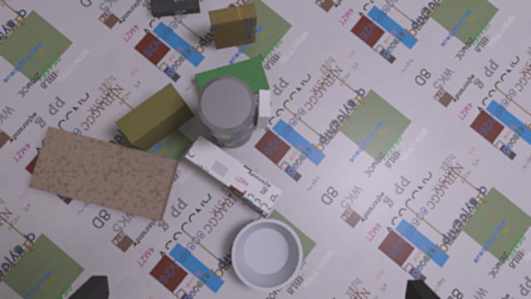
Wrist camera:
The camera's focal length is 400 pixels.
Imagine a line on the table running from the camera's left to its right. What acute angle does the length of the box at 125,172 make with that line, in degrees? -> 15°
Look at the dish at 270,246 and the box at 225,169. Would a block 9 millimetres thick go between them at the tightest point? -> no
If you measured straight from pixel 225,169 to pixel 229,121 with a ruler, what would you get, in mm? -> 103 millimetres
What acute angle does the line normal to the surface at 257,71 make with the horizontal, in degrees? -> 90°
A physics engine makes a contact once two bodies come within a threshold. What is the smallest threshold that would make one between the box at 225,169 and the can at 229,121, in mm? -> 4 millimetres
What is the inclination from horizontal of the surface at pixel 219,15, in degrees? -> 0°
